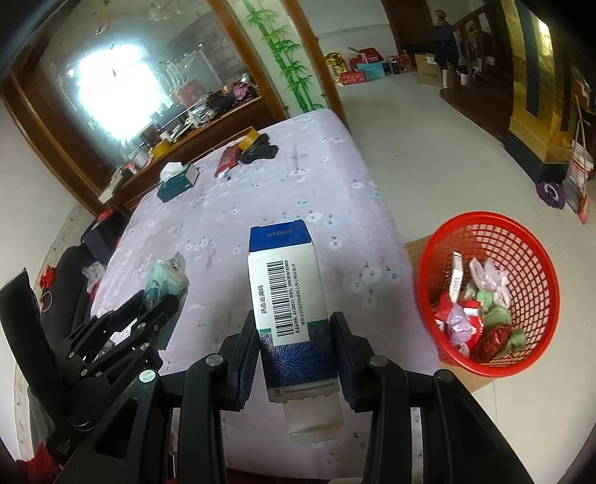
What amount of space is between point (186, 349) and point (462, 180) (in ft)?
5.519

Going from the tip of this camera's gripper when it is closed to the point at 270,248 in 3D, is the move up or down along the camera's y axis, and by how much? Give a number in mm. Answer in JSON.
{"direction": "up", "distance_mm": 41}

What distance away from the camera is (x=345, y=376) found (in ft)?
0.246

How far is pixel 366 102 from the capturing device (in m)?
2.264

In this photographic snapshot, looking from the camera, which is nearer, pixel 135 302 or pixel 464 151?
pixel 135 302

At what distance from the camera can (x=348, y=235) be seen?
32.4 centimetres

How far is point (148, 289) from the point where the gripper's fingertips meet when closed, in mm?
143

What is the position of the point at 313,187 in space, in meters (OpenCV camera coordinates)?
(0.038, -0.134, 0.421)

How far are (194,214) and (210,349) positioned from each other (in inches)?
14.91

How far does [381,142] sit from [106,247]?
87.29 inches

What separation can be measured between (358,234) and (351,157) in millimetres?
209

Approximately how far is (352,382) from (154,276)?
18.2 centimetres

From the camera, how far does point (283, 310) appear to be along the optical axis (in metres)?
0.102

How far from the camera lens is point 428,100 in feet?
6.116

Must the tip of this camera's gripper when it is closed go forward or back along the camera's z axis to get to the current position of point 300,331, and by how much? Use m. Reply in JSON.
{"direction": "back", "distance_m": 0.030}

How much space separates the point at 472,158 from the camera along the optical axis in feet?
3.976

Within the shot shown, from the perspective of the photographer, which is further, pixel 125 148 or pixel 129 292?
pixel 125 148

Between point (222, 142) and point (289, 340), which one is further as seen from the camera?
point (222, 142)

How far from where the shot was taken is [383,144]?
5.410ft

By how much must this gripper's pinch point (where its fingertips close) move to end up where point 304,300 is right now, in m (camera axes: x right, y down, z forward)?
(0.004, -0.017, -0.026)

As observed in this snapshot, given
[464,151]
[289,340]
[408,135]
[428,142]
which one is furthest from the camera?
[408,135]

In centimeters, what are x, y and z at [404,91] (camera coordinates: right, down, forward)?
(147.7, -222.6, 218.4)

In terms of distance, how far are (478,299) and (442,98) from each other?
292.3 centimetres

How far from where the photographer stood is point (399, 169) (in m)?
1.425

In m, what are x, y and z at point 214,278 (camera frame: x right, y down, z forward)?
(-0.140, 0.037, 0.389)

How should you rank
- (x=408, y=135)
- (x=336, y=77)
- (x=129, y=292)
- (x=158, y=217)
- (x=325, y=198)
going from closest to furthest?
(x=325, y=198)
(x=129, y=292)
(x=158, y=217)
(x=408, y=135)
(x=336, y=77)

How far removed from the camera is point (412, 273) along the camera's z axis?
0.838 feet
